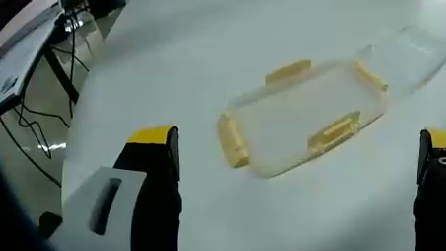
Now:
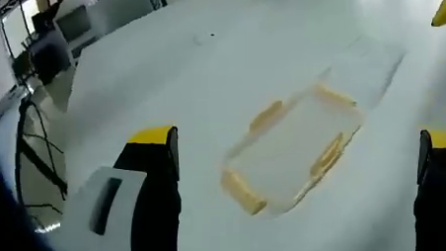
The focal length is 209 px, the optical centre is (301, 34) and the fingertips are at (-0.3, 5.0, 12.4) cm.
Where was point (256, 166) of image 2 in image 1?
[258, 120]
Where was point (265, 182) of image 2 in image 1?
[260, 139]
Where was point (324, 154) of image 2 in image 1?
[328, 128]
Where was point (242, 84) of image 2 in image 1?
[278, 41]
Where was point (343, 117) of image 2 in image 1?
[369, 97]
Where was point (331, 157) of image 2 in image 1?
[337, 134]
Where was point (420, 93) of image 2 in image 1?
out of view
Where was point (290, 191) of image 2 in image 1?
[280, 157]
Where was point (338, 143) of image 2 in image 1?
[351, 123]
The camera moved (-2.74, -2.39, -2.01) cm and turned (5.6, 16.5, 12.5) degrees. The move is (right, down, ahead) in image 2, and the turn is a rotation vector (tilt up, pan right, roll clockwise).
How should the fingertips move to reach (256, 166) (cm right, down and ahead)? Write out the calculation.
In image 1: (258, 120)
Lens distortion: too large to triangulate
Estimated depth ≈ 20.8 cm
Right of the camera ≈ -5.3 cm
Down from the camera ≈ 15.6 cm
Offset = (right, down, depth) − fingertips = (-5.3, 15.6, 20.8) − (-0.3, 5.0, 12.4) = (-5.0, 10.6, 8.4) cm
Between the fingers? no
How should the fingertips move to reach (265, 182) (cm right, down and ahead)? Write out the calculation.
In image 1: (260, 139)
Lens distortion: too large to triangulate
Estimated depth ≈ 18.9 cm
Right of the camera ≈ -4.0 cm
Down from the camera ≈ 16.5 cm
Offset = (right, down, depth) − fingertips = (-4.0, 16.5, 18.9) − (-0.3, 5.0, 12.4) = (-3.7, 11.5, 6.5) cm
Between the fingers? no
